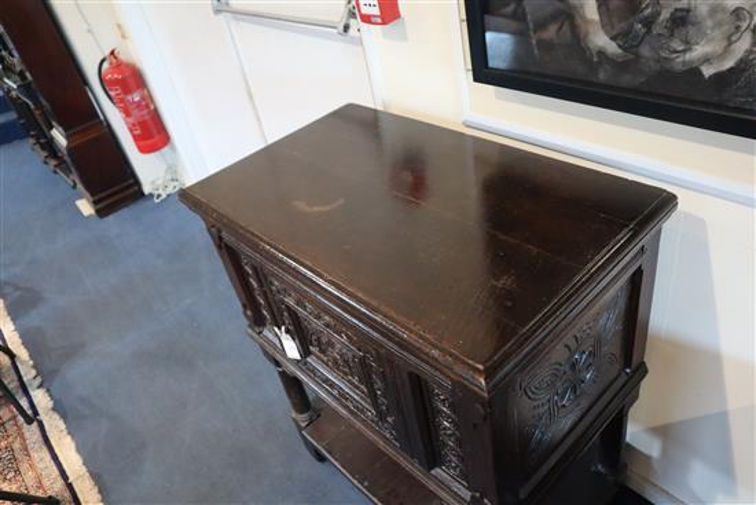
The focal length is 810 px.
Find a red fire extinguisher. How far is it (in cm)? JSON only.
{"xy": [134, 103], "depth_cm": 337.1}
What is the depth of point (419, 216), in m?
1.53
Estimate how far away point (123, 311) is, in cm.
305.6
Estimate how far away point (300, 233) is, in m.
1.54
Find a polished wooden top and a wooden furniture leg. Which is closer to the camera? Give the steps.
Polished wooden top: at (433, 224), depth ≈ 150.6 cm
Wooden furniture leg: at (298, 407), depth ≈ 217.4 cm
Depths: 150.6 < 217.4
Answer: polished wooden top
